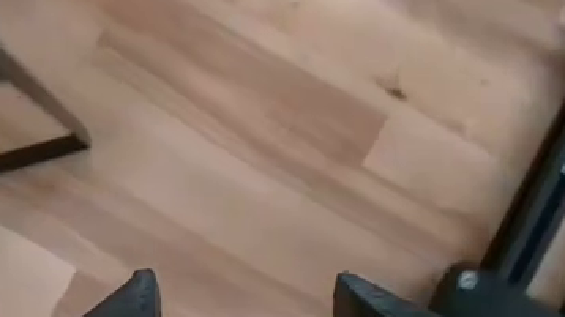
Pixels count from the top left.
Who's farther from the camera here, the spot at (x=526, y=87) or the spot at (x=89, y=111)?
spot at (x=526, y=87)
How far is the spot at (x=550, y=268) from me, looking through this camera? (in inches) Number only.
12.1
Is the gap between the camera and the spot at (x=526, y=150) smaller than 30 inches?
Yes
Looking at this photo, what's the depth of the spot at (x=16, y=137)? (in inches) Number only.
10.8
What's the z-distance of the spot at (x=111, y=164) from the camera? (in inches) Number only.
11.1
